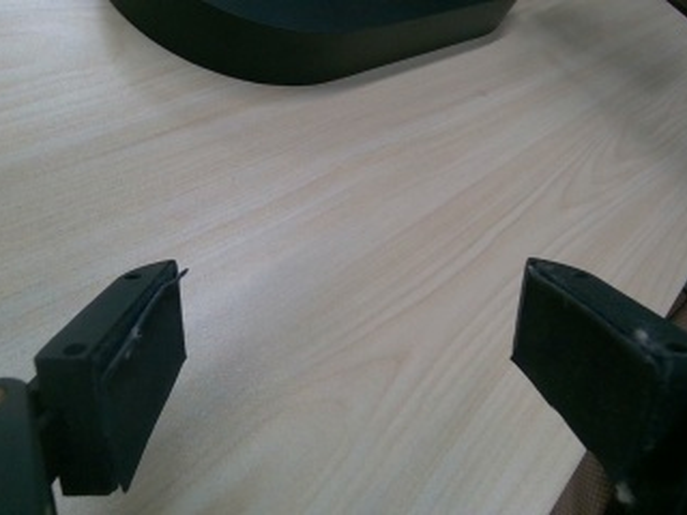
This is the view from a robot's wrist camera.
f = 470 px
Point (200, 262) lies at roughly 0.153 meters from the camera.
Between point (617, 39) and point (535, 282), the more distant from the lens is point (617, 39).
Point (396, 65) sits 0.258 meters from the camera.
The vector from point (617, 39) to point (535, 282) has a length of 0.415 meters.
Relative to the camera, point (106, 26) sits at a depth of 0.189 meters.
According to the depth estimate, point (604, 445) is 0.077 meters from the camera.
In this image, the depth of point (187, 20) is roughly 0.183 meters.
